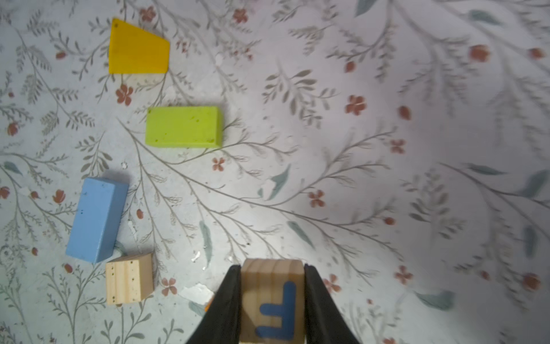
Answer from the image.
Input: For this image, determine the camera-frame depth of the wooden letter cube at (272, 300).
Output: 8.5 cm
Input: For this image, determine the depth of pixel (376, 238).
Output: 15.0 cm
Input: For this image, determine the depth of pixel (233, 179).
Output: 16.3 cm
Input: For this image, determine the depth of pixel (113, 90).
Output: 18.0 cm
